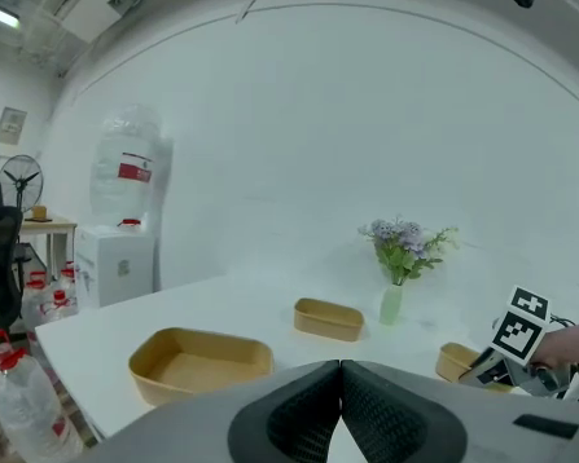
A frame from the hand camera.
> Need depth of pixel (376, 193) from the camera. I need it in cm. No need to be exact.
60
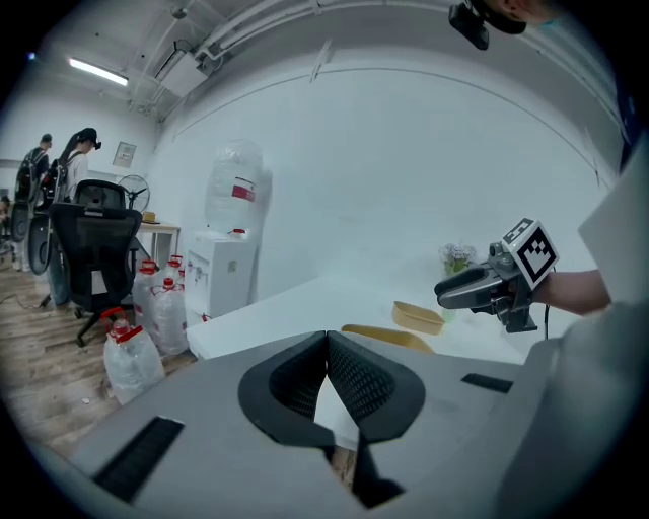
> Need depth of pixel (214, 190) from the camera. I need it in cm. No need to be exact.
63
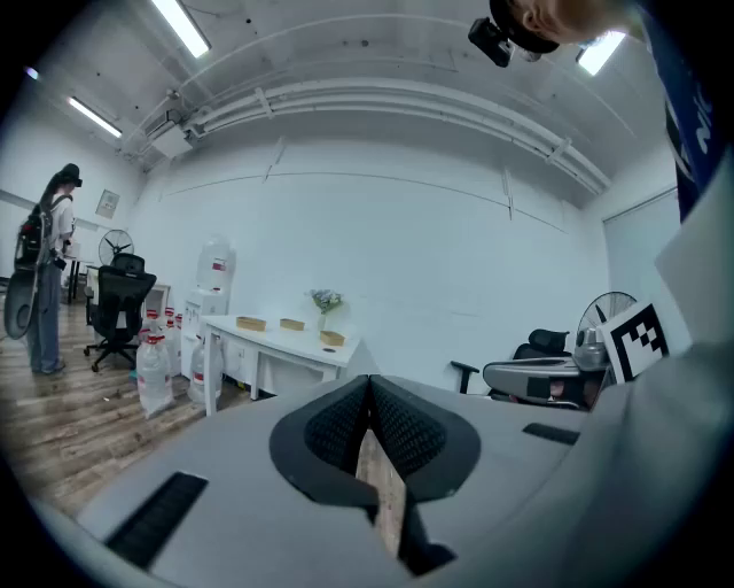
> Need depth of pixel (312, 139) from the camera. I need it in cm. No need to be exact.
154
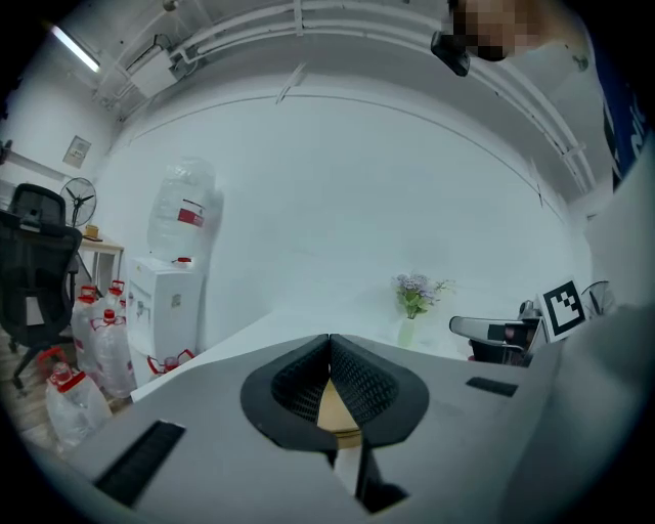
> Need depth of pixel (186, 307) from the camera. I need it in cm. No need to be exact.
59
